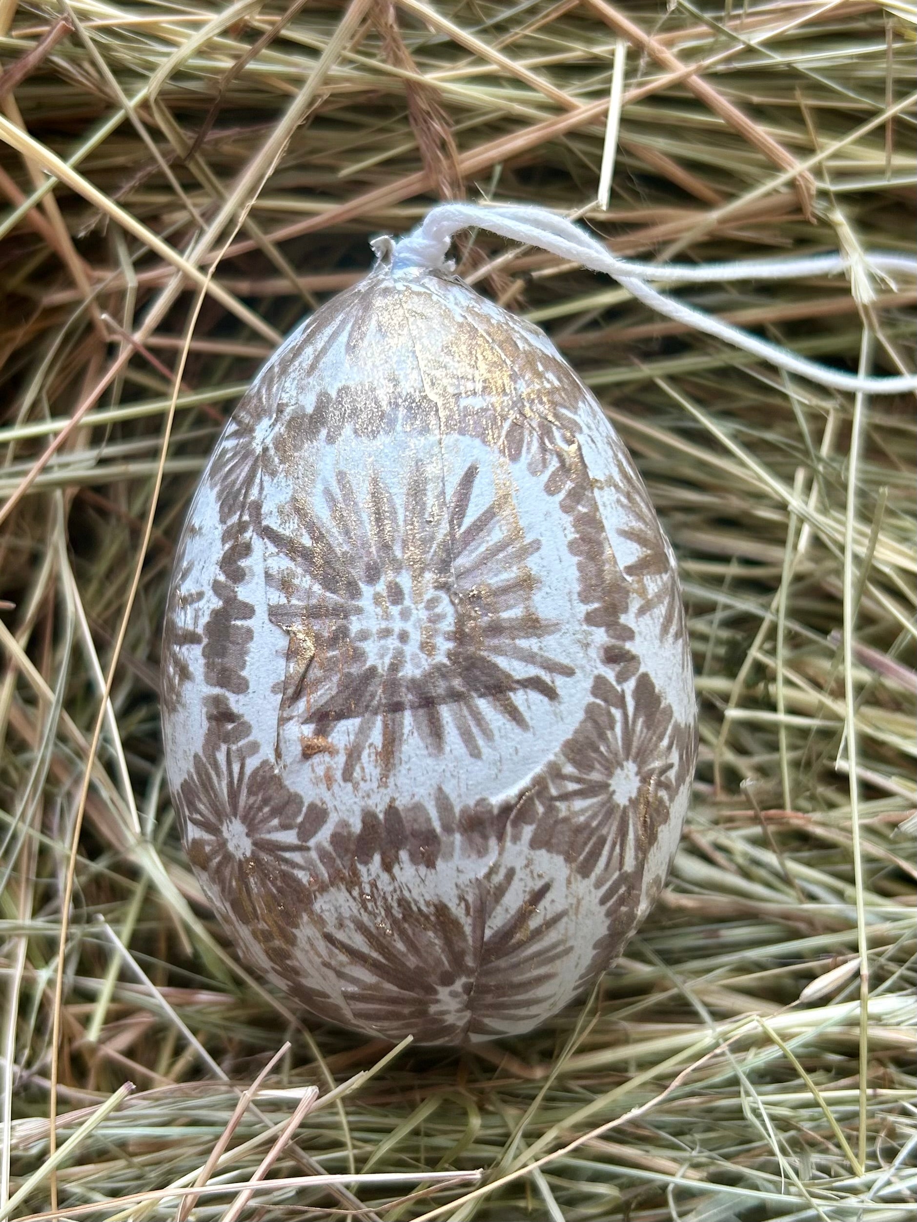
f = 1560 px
Looking through the camera, the decorated egg ornament at column 424, row 667 is about 0.13 metres away.
The distance from the camera to the spot at column 501, row 783 is 0.13 metres.
The scene depth at the spot at column 654, row 750 is 0.14 metres.
